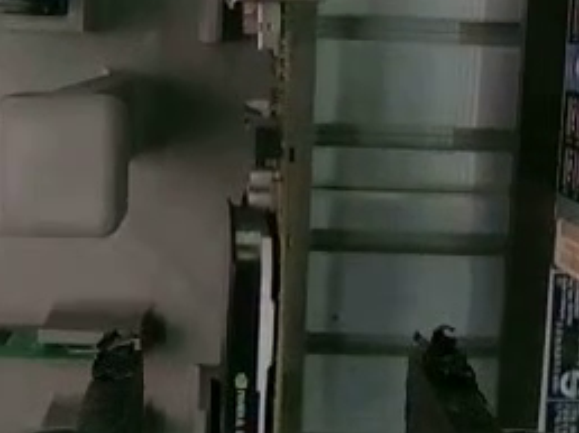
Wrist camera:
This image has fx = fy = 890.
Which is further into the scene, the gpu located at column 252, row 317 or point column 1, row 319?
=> Point column 1, row 319
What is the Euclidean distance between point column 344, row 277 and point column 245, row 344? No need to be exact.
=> About 9 centimetres
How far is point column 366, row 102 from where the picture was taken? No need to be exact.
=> About 33 centimetres
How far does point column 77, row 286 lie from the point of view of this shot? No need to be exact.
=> About 33 centimetres
